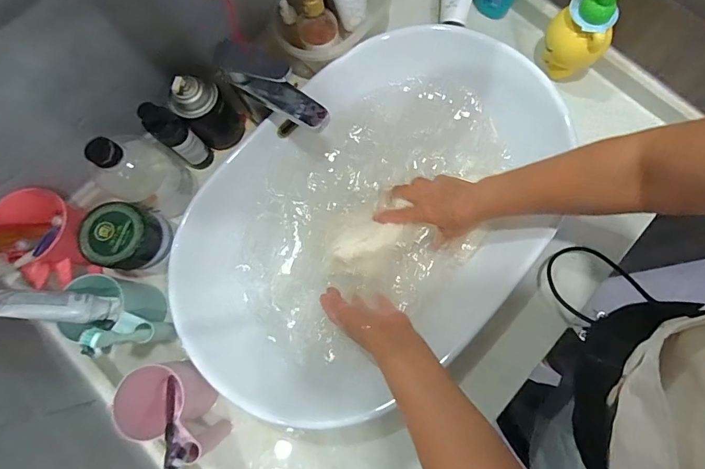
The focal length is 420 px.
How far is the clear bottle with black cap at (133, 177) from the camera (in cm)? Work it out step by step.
Endpoints: (83, 150), (194, 192)
True span ≈ 14.6 cm
Span in pixels = √((194 - 83)² + (192 - 150)²) = 119 px
Distance = focal length · true span / span in pixels = 420 · 14.6 / 119 = 51.5 cm
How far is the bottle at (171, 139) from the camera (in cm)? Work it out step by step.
Endpoints: (140, 105), (210, 164)
True span ≈ 12.1 cm
Span in pixels = √((210 - 140)² + (164 - 105)²) = 92 px
Distance = focal length · true span / span in pixels = 420 · 12.1 / 92 = 55.2 cm
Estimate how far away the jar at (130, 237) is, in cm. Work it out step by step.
Endpoints: (76, 237), (173, 237)
True span ≈ 11.8 cm
Span in pixels = 173 - 76 = 97 px
Distance = focal length · true span / span in pixels = 420 · 11.8 / 97 = 51.1 cm
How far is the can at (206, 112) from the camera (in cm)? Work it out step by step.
Endpoints: (174, 77), (239, 141)
True span ≈ 12.2 cm
Span in pixels = √((239 - 174)² + (141 - 77)²) = 91 px
Distance = focal length · true span / span in pixels = 420 · 12.2 / 91 = 56.3 cm
